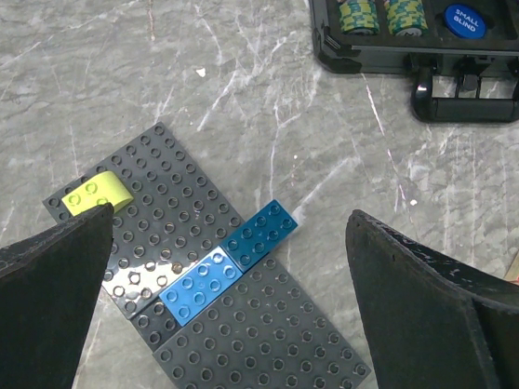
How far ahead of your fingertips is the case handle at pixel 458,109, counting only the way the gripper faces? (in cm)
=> 23.7
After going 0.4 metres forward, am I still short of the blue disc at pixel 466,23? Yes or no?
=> No.
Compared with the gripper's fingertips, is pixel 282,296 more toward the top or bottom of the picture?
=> Bottom.
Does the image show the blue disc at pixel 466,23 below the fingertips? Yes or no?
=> No.
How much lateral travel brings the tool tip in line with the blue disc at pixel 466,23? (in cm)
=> right 24.9
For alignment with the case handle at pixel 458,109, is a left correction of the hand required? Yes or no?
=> No.
